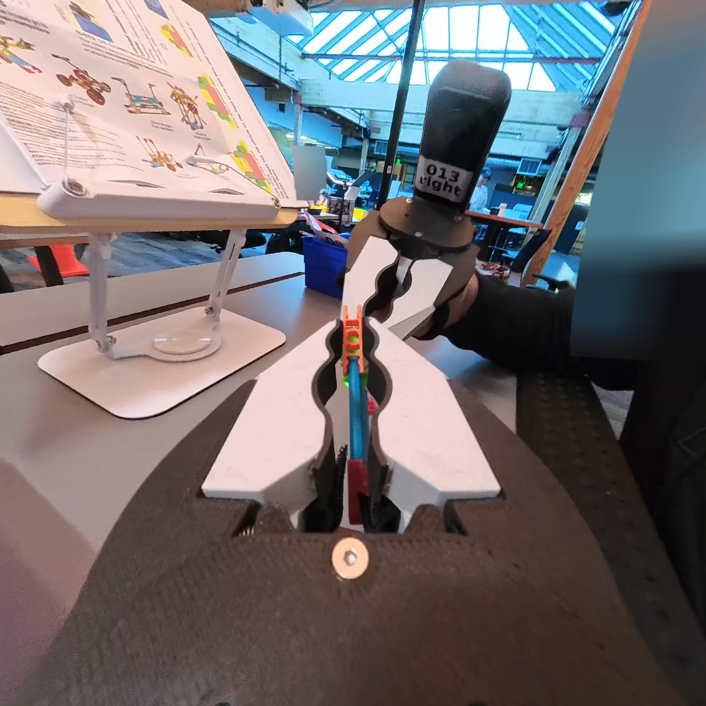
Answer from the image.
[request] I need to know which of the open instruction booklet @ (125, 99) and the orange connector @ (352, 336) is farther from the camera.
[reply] open instruction booklet
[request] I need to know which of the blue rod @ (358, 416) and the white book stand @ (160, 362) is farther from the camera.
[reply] white book stand
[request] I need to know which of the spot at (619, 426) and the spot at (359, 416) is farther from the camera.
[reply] spot at (619, 426)
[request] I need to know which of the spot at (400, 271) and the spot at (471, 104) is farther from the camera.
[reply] spot at (400, 271)
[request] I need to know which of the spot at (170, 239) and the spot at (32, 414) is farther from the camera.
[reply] spot at (170, 239)
